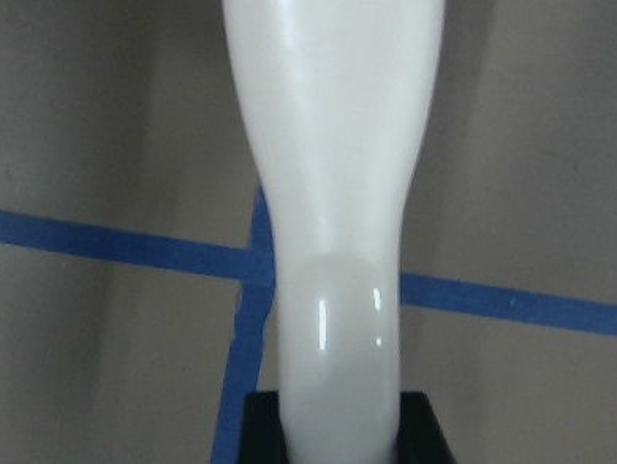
The image puts the point at (x=236, y=331) at a depth of 0.21 m.
The point at (x=201, y=325) lies at roughly 0.21 m from the camera.
Checking the point at (x=163, y=347) against the point at (x=165, y=11), the one with less depth is the point at (x=165, y=11).
The point at (x=595, y=328) sits 0.21 m from the camera.
The distance between the lens and the point at (x=557, y=224) is 0.20 m.
